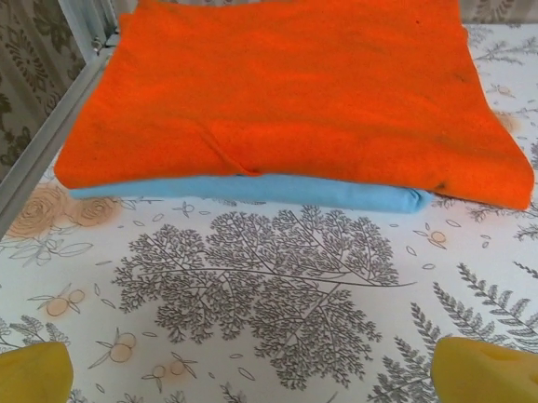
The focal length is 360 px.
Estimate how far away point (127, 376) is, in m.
0.173
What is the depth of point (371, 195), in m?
0.208
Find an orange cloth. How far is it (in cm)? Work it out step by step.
Pixel: (356, 90)
Endpoints: (98, 87), (487, 104)
Size in pixels = sqrt((487 - 98)^2 + (104 - 87)^2) = 389 px
Real size: about 25.1 cm
Distance from the camera = focal length * real size / size in pixels = 360 * 25.1 / 389 = 23.2 cm
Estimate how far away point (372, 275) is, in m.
0.195
